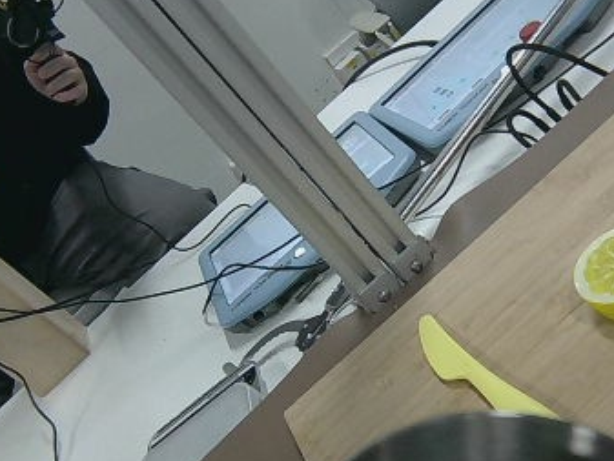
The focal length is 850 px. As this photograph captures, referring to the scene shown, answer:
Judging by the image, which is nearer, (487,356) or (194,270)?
(487,356)

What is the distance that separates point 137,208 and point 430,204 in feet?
2.153

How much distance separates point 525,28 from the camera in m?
0.927

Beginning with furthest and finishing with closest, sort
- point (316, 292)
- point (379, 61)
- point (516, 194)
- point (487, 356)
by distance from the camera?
1. point (379, 61)
2. point (316, 292)
3. point (516, 194)
4. point (487, 356)

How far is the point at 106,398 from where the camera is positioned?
3.609ft

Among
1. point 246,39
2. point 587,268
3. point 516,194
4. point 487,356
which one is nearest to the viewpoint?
point 587,268

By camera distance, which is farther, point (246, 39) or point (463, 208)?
point (463, 208)

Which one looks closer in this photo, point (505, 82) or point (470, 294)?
point (470, 294)

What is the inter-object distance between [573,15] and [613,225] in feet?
1.577

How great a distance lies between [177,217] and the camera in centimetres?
136.0

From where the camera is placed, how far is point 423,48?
1.202 meters

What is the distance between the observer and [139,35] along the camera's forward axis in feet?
1.716

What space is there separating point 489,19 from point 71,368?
745 millimetres

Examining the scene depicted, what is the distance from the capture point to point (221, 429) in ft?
2.617

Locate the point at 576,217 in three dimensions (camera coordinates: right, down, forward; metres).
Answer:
(0.175, -0.009, 0.536)

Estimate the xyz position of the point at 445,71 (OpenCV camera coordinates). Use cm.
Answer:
(17.4, -19.9, 105.8)

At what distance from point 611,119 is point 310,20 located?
2.001 m

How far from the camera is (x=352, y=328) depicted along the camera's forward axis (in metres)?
0.636

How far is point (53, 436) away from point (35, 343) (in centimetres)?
14.7

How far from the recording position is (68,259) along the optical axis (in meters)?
1.465

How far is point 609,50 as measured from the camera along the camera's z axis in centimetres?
86.4

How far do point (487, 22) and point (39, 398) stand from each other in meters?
0.802

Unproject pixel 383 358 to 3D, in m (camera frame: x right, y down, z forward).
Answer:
(0.051, 0.086, 0.566)
